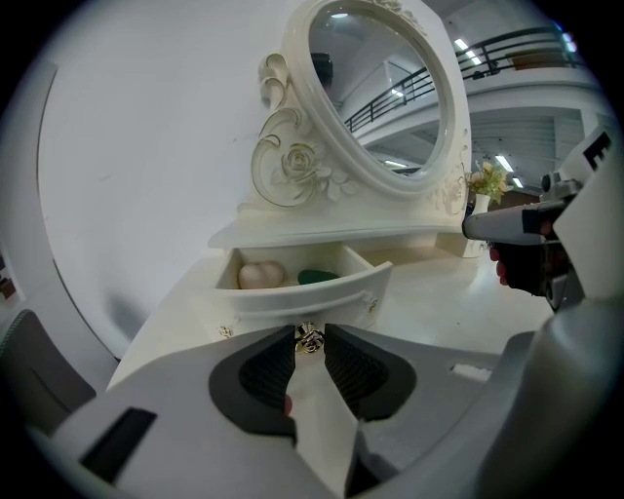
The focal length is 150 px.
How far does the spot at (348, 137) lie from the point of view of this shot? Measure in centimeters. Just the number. 23.0
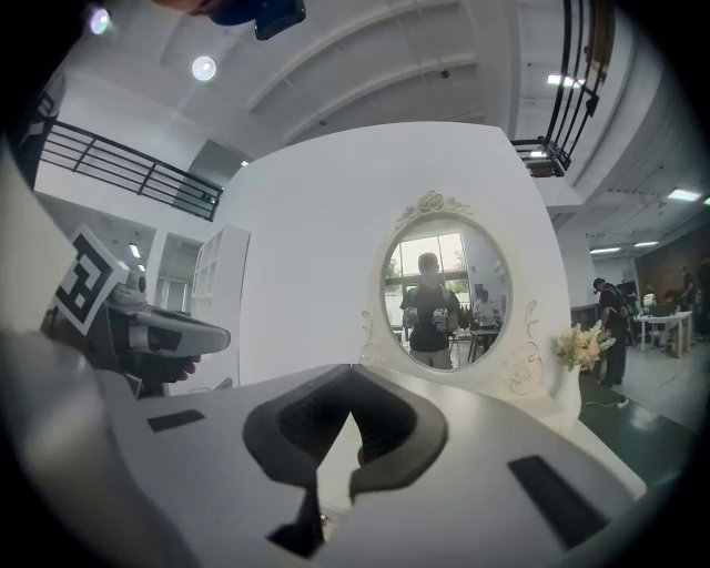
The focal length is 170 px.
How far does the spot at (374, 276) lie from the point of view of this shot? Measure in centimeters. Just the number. 66.4
